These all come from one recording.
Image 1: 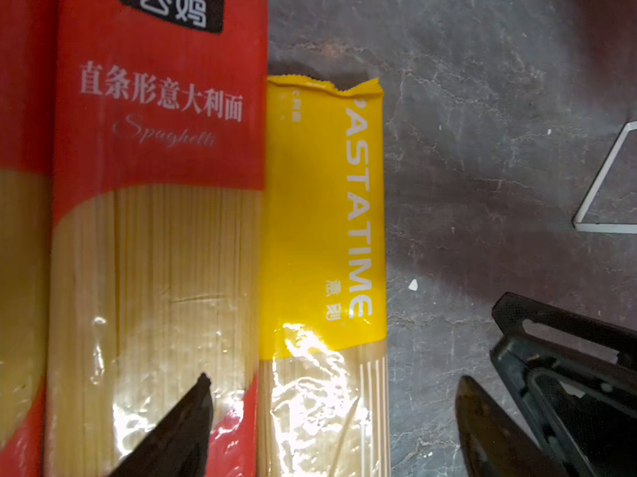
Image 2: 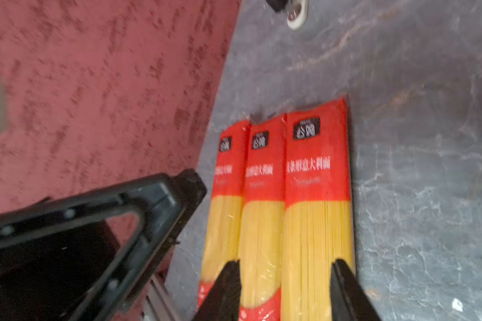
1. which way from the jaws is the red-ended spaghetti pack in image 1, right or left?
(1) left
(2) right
1
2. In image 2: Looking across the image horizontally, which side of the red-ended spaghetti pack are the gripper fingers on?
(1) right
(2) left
2
